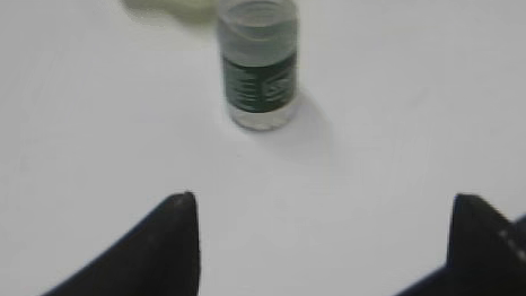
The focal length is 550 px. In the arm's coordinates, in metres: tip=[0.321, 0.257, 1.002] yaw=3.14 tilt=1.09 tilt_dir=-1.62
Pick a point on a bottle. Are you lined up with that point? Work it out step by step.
Bottle: pixel (257, 25)
Where the gripper would land if it went straight down: below the image
Gap right in the image ≈ -0.025 m
Gap up in the image ≈ 0.212 m
Image right, in the arm's axes = (cos(yaw), sin(yaw)) = (cos(3.14), sin(3.14)) = (-1.000, 0.002)
Image up, in the arm's axes = (-sin(yaw), cos(yaw)) = (-0.002, -1.000)
Move = gap right × image right + gap up × image up = -0.025 × (-1.000, 0.002) + 0.212 × (-0.002, -1.000) = (0.025, -0.212) m
Goal = tip + move = (0.321, 0.257) + (0.025, -0.212) = (0.346, 0.045) m
Distance to move = √(0.025² + (-0.212)²) = 0.213 m
Lined up (within 0.02 m)? 0.213 ≥ 0.02, so no
